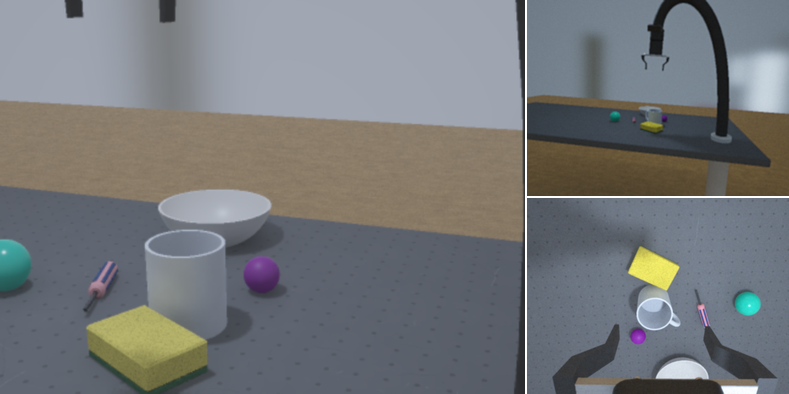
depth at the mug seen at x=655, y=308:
0.49m.
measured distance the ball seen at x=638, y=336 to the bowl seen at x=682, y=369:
0.19m.
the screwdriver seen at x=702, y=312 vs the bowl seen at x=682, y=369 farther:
The bowl.
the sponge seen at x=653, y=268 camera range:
0.43m.
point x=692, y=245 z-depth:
0.44m.
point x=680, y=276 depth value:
0.47m.
